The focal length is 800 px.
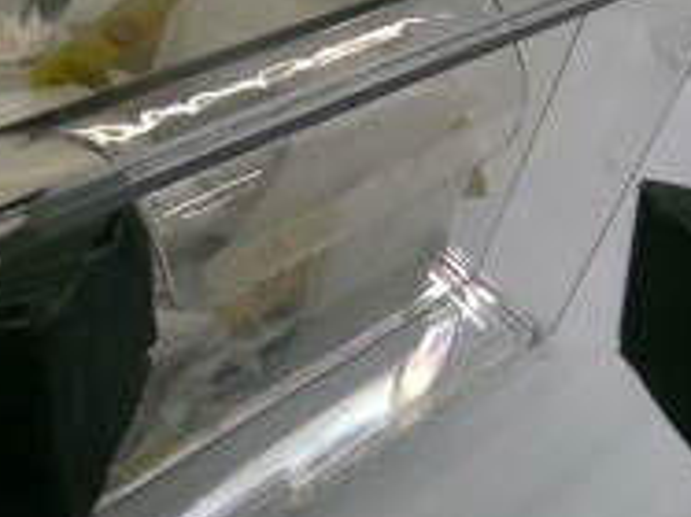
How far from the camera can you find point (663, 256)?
95mm

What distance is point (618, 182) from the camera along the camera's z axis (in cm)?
16.3

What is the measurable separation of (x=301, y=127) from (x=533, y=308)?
135 millimetres

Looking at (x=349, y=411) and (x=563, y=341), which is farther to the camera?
(x=563, y=341)

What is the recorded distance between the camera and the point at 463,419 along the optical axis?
0.189 m

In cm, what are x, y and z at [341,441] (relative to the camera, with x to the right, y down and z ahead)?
(-0.1, 4.0, 18.0)

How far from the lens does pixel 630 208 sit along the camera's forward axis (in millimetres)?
242

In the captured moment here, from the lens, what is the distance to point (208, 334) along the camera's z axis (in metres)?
0.139

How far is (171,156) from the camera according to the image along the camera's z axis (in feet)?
0.215

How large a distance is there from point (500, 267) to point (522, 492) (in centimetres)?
5.2

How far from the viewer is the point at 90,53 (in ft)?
0.467

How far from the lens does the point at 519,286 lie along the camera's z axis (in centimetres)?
20.0

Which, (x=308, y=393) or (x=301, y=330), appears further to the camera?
(x=308, y=393)

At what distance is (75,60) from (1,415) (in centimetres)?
9.5

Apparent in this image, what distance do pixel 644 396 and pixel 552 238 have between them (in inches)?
1.92

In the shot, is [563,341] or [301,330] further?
[563,341]

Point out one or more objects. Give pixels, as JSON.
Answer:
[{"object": "box", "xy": [559, 57]}]

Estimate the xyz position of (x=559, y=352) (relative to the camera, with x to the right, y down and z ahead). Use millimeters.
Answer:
(53, 23, 205)
